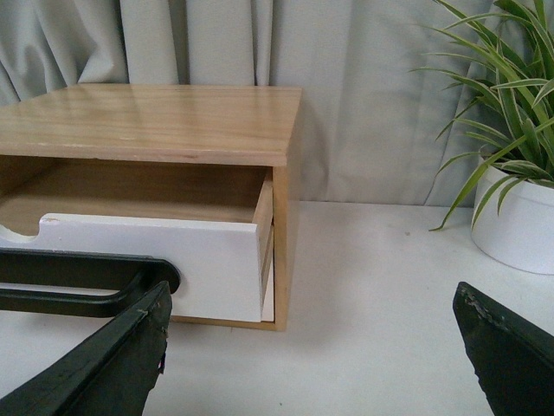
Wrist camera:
my fingertips and the drawer located at (173, 252): how far apart? In mm, please. The gap is 137 millimeters.
Which way, and how far, should the hand shift sideways to be centered on the handle located at (78, 282)? In mm, please. 142 millimeters to the left to line up with the handle located at (78, 282).
How far forward until the jaws are level with the handle located at (78, 282)? In mm, please. 99 millimeters forward.
